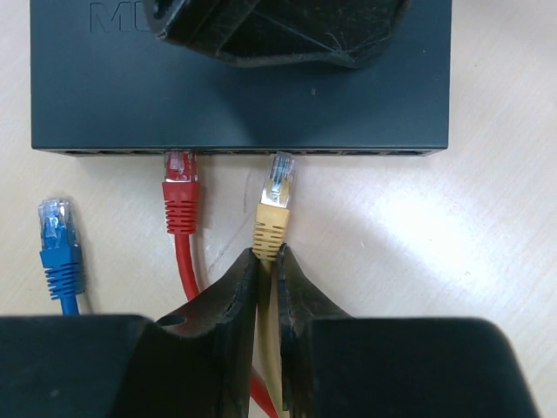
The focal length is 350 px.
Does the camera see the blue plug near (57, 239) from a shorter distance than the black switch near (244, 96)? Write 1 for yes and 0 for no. 0
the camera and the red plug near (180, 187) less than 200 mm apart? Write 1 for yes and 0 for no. 1
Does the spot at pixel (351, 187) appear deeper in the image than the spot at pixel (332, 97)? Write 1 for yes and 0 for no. 1
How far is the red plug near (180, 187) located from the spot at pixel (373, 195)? The straight-line distance between the red plug near (180, 187) and the spot at pixel (373, 195) is 81 mm.
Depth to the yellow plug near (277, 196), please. Measured from the camera, the yellow plug near (277, 196) is 141 mm away.
